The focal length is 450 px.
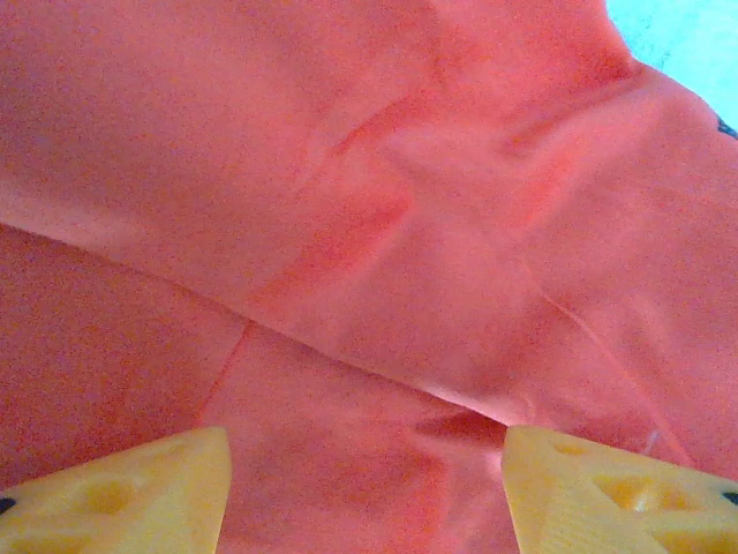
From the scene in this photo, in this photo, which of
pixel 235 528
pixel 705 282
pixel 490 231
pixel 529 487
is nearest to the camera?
pixel 529 487

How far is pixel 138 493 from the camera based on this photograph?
6.7 cm

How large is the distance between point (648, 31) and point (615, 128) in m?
0.054

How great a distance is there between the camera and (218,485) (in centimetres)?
8.7

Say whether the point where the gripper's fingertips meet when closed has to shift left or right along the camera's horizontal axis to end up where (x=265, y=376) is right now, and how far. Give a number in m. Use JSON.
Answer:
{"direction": "left", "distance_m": 0.023}

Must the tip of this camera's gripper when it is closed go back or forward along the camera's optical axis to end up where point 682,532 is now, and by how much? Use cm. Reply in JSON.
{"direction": "back", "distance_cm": 3.4}

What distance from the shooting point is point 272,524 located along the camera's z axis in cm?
11.1

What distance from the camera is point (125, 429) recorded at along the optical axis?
9.0 centimetres

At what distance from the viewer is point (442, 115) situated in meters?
0.113

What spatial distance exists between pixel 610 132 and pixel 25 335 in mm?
155

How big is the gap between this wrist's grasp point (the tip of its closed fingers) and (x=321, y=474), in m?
0.031

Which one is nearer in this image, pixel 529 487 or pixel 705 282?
pixel 529 487

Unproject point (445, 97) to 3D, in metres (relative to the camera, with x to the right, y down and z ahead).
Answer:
(0.021, -0.045, 0.112)

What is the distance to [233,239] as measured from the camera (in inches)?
3.46

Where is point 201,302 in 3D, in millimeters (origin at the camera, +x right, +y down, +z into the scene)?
(-33, 5, 91)

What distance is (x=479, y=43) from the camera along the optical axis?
11.0 centimetres

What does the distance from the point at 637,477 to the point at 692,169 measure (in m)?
0.121

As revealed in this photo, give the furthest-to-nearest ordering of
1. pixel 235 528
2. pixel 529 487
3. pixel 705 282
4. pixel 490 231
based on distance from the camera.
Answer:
pixel 705 282, pixel 490 231, pixel 235 528, pixel 529 487

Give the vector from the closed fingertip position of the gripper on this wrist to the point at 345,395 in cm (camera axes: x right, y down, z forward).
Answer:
(-0.5, -0.5, 2.3)

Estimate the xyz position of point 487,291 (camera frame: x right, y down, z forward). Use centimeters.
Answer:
(3.6, 0.4, 13.1)

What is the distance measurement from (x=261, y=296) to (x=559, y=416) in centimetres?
10.3

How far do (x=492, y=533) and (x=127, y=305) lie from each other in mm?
120

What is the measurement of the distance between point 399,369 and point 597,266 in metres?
0.076

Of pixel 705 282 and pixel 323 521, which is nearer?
pixel 323 521

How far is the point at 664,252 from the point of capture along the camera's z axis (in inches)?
6.03

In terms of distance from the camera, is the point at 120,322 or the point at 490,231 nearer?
the point at 120,322

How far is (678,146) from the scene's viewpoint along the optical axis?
144mm
